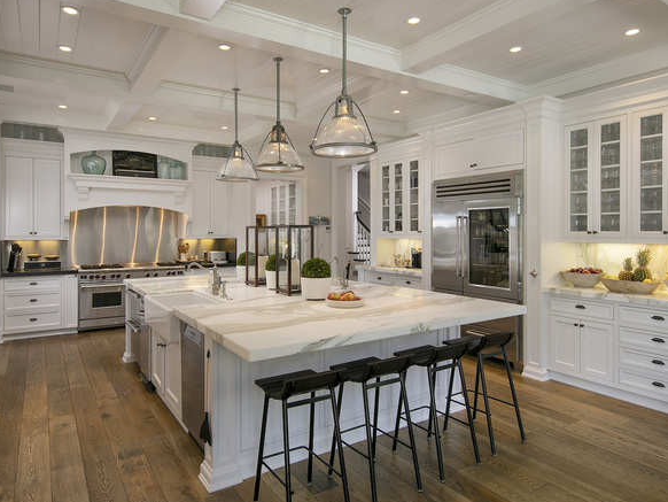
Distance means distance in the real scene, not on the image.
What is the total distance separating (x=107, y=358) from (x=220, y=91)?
126 inches

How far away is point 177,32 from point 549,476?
377cm

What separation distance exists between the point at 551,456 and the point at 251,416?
1.89 meters

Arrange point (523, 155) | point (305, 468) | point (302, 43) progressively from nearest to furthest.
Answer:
point (305, 468) < point (302, 43) < point (523, 155)

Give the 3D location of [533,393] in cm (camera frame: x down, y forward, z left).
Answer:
(123, 409, -172)

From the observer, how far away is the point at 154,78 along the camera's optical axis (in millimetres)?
4099

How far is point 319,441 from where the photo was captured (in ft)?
9.85

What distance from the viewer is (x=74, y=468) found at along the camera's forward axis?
9.18 ft

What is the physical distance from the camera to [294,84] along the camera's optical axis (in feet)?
16.0

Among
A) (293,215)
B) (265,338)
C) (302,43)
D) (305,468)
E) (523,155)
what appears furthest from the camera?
(293,215)

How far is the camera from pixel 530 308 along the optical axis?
14.7ft

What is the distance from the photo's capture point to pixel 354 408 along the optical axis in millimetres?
3214

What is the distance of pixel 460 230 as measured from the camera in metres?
5.09

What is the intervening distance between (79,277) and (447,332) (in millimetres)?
4995

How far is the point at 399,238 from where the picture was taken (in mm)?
6274

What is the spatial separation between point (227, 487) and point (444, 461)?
4.29 feet

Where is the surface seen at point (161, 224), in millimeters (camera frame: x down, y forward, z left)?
(-431, 7349, 2780)

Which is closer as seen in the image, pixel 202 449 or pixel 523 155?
pixel 202 449

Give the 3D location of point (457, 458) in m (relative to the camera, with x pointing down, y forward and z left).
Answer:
(1.29, 2.94, -0.76)

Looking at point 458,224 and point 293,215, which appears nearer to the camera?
point 458,224

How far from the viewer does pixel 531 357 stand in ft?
14.8

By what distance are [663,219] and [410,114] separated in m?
3.35

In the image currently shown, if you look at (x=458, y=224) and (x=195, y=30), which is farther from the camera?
(x=458, y=224)
